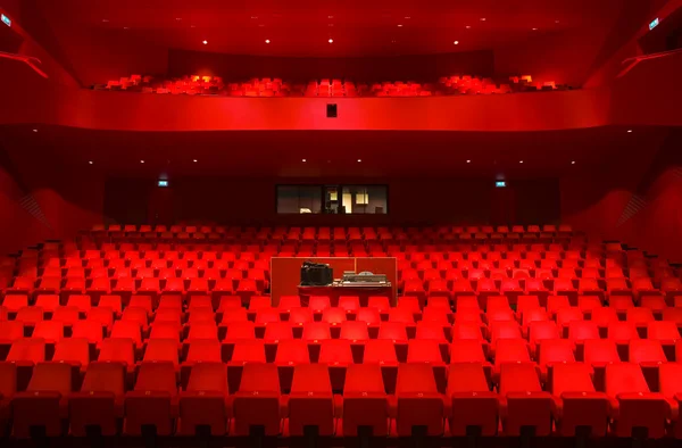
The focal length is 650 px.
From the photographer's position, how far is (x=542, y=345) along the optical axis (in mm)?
4676

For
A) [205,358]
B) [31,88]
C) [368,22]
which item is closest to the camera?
[205,358]

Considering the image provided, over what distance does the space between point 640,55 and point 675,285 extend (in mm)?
3635

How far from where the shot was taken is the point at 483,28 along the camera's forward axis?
10.9 metres

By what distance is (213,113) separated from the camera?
29.7 ft

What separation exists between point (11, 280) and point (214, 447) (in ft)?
15.9

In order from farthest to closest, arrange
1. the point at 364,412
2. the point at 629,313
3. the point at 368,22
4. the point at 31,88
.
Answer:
1. the point at 368,22
2. the point at 31,88
3. the point at 629,313
4. the point at 364,412

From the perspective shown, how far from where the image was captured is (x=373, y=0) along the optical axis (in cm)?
955

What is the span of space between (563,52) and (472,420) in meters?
8.75

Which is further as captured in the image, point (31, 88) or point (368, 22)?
point (368, 22)

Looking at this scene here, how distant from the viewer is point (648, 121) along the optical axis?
8.22 meters

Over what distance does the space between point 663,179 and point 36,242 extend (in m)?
9.35

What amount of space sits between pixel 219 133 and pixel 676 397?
22.6ft

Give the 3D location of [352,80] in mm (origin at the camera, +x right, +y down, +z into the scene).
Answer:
(230, -2771, 12453)

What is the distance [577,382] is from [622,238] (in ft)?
23.4

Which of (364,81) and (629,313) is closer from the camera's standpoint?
(629,313)

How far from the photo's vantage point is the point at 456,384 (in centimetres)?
408

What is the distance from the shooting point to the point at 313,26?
10.7 metres

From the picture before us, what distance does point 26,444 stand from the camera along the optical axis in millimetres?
3869

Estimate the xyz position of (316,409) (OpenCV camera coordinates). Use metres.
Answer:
(-0.14, 1.06, 3.69)

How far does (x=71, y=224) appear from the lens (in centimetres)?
1123

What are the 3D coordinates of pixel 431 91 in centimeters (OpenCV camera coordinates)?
(152, -223, 1087)
